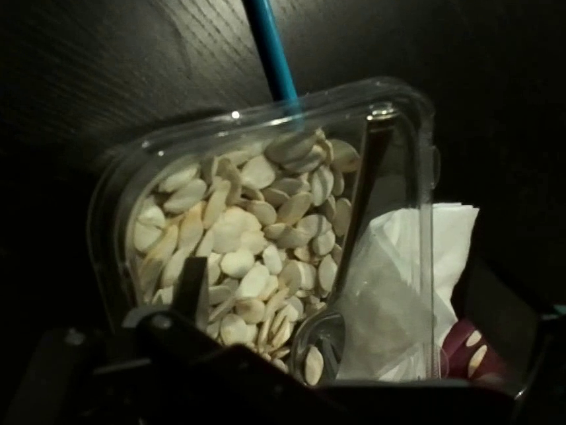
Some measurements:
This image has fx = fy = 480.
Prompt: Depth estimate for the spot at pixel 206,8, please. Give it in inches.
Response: 7.8 in

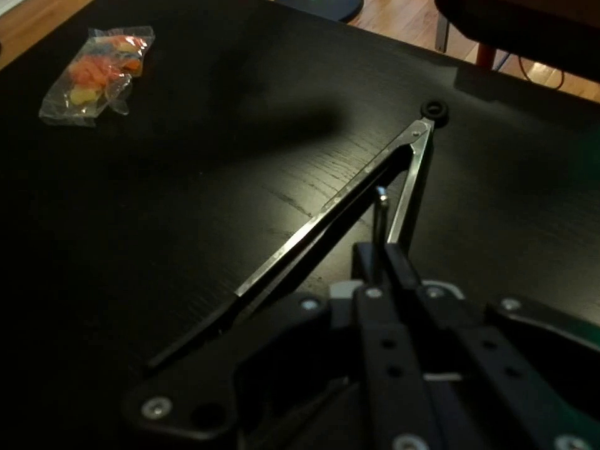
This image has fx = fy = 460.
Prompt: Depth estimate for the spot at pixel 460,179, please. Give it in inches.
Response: 14.8 in

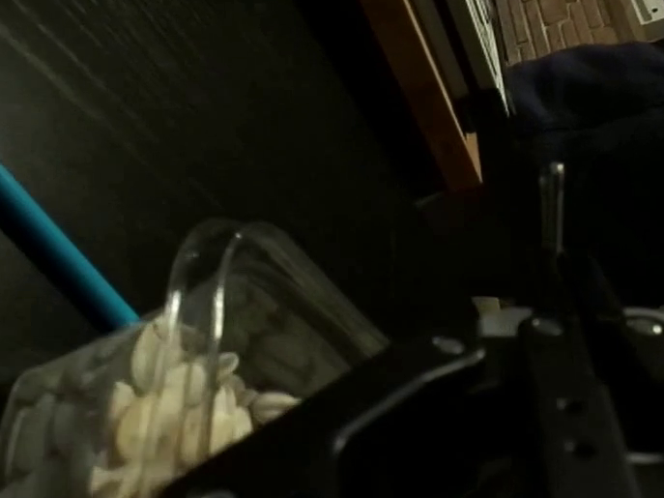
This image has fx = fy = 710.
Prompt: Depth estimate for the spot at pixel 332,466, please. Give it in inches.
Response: 3.7 in

